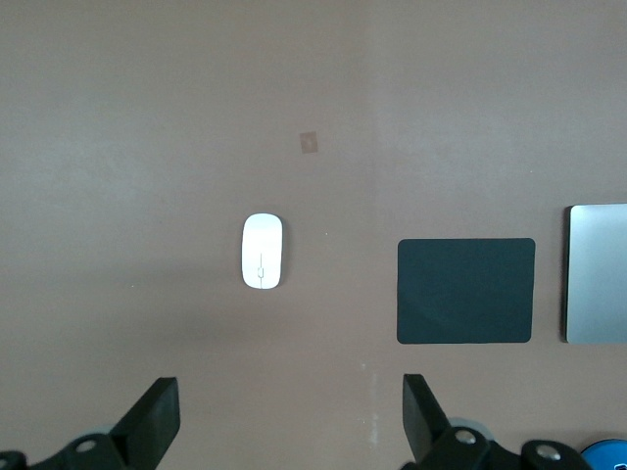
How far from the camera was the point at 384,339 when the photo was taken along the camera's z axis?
0.587 meters

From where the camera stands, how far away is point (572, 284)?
1.869ft

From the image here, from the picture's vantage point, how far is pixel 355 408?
23.52 inches

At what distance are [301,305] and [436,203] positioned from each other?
257mm

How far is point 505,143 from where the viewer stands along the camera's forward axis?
21.95 inches

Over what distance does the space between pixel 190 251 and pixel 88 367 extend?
252 millimetres

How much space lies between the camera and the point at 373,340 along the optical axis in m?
0.587

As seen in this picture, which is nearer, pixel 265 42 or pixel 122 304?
pixel 265 42

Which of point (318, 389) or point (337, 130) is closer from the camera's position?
point (337, 130)

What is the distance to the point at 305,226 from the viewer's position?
57.3cm

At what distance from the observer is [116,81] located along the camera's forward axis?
556mm

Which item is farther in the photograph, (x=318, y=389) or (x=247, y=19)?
(x=318, y=389)

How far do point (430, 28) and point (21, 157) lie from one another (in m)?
0.637

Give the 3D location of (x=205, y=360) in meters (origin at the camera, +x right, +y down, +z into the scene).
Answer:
(-0.175, 0.191, 0.594)

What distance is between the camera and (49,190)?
0.572 m

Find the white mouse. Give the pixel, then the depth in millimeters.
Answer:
(262, 251), 563 millimeters

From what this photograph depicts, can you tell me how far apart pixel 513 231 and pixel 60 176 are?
0.691 metres

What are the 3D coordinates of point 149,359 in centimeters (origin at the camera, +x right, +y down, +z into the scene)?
(-26.3, 19.0, 59.5)
